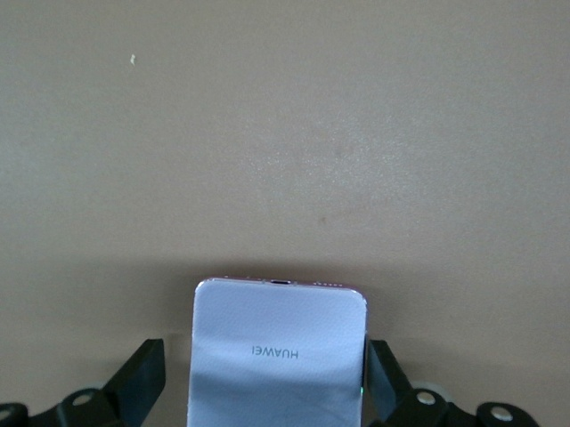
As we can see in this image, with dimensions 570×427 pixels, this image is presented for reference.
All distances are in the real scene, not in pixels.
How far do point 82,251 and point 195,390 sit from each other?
3.35 inches

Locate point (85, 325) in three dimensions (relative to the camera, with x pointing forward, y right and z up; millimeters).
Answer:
(165, -98, -52)

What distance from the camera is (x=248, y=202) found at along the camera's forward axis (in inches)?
6.41

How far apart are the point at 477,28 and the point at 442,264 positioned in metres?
0.11

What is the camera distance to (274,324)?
0.15m

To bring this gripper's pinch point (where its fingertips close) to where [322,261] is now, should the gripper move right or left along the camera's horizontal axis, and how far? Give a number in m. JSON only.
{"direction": "right", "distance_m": 0.027}

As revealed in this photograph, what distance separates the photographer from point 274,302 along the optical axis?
0.15 m

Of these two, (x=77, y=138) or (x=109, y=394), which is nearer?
(x=109, y=394)

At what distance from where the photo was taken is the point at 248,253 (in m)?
0.16

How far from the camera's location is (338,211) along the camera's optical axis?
0.528ft

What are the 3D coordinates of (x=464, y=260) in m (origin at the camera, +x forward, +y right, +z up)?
(0.158, 0.081, -0.020)

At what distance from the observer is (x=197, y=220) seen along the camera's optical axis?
0.16 meters

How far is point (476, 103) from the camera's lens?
0.16 meters

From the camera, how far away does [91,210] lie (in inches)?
6.54

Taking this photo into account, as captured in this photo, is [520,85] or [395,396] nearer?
[395,396]

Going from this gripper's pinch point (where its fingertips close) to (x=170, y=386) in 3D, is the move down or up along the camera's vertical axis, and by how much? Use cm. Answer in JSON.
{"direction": "down", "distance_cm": 1.9}

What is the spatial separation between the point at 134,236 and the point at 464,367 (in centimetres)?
16.5

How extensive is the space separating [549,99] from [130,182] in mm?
200

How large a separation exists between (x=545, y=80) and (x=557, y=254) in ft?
0.26

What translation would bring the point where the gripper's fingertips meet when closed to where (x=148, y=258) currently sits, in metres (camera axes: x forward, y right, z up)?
(0.000, -0.056, 0.043)

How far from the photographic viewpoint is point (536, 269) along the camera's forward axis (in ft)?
0.51

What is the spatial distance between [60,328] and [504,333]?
0.686ft

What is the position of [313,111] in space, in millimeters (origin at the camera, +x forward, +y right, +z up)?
(162, 12, 50)

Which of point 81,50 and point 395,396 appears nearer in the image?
point 395,396

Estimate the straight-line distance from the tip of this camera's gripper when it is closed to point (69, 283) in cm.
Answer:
10.0
